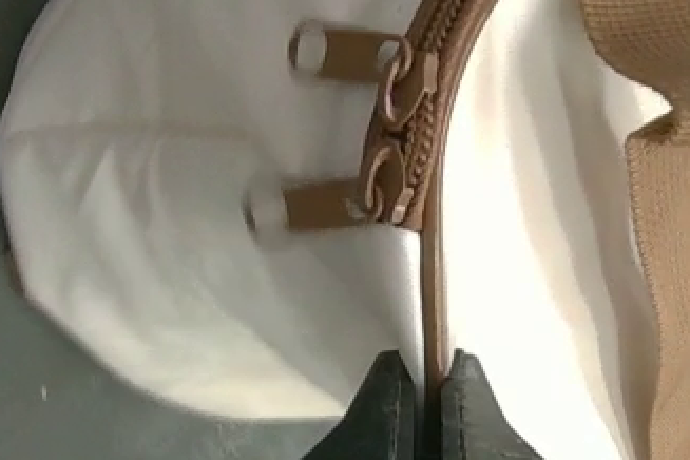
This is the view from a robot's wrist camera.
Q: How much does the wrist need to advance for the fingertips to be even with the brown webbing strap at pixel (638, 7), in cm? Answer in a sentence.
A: Only counting the approach direction, the brown webbing strap at pixel (638, 7) is forward of the fingertip plane by 6.6 centimetres.
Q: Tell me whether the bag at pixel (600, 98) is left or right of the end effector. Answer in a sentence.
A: From the hand's current position, the bag at pixel (600, 98) is to the right.
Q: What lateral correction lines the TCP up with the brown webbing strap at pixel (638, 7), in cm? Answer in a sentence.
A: I need to move sideways to line up with the brown webbing strap at pixel (638, 7), and the move is 4.1 centimetres right.
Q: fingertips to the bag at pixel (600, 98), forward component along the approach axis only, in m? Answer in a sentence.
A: Only counting the approach direction, the bag at pixel (600, 98) is forward of the fingertip plane by 0.062 metres.
